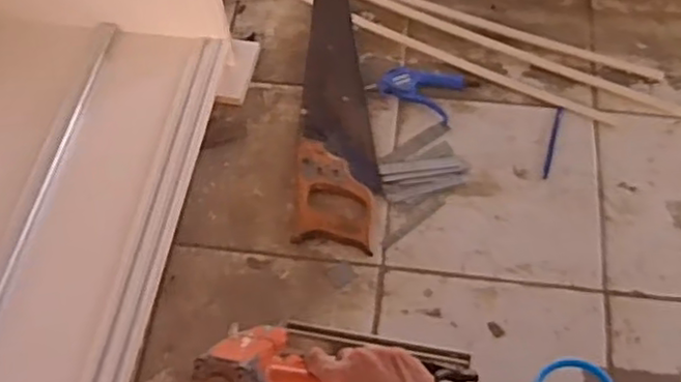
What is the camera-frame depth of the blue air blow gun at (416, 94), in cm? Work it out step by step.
Edges: (376, 82), (449, 118)
True size across the view ≈ 12.7 cm
Apparent size = √((449 − 376)² + (118 − 82)²) = 81 px
Focal length ≈ 700 px
Depth = focal length × true size ÷ apparent size = 700 × 12.7 ÷ 81 = 109.8 cm
